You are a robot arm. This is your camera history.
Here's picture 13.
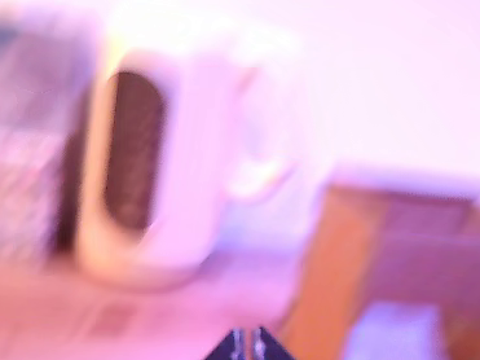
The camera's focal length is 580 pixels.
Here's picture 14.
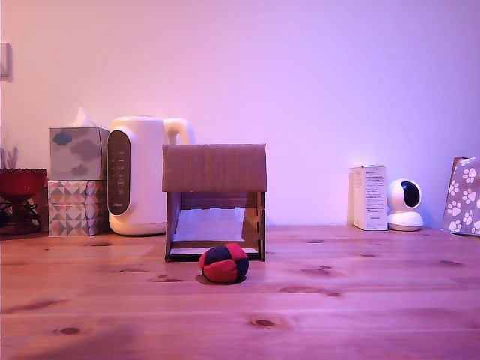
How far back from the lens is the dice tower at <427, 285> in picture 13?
42.8 centimetres.

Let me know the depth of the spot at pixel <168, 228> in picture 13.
57.6 centimetres.

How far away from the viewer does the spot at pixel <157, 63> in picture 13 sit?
52.5 centimetres.

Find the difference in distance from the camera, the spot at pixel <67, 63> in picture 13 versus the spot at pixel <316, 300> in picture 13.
7.6 centimetres.

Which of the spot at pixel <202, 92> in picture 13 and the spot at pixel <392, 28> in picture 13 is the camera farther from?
The spot at pixel <392, 28> in picture 13.

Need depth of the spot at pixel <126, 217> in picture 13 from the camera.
56.5 centimetres.

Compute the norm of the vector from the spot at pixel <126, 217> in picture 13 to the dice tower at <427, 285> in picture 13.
28.6 centimetres.

